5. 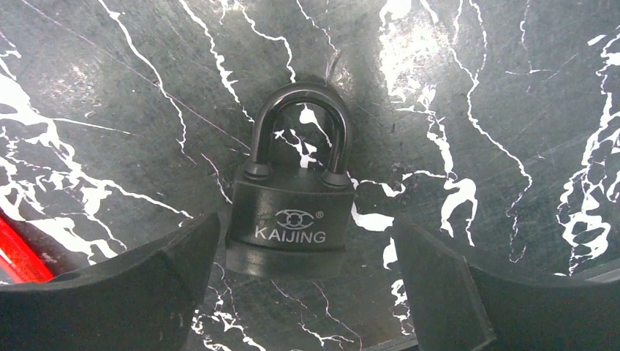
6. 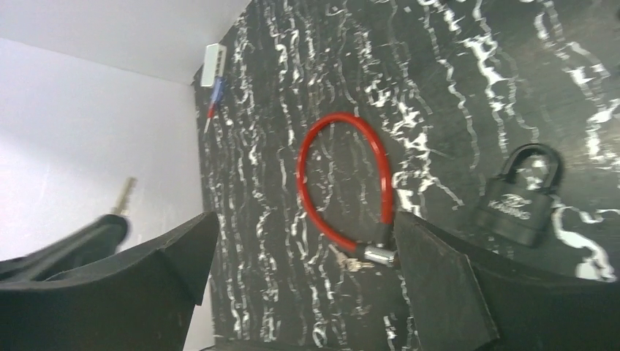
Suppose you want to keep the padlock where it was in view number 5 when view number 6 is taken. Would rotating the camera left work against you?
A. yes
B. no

A. yes

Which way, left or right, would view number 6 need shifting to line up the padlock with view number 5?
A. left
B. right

A. left

